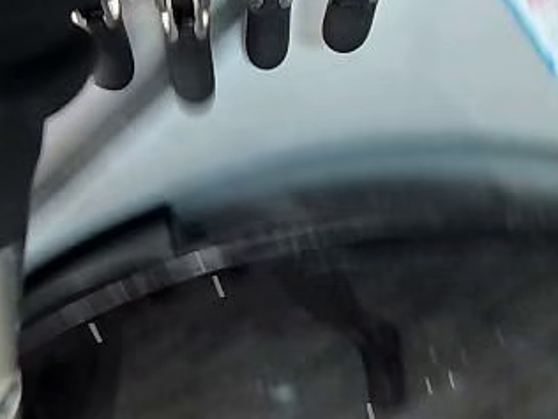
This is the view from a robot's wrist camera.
Query: distance the point at 242,156 and the point at 110,370
In mm, please.
Result: 113 mm
Query: For this image, determine the depth of the point at 110,370. In mm, please.
Result: 239 mm
Query: Length of the straight line joining the point at 276,117 and the point at 475,34 in mm?
Result: 73 mm
Query: From this vantage point, how far off is the point at 371,168 in mm?
Result: 217 mm
Query: please estimate depth for the point at 276,117
In mm, please.
Result: 202 mm
Query: depth of the point at 242,156
In mm, please.
Result: 207 mm
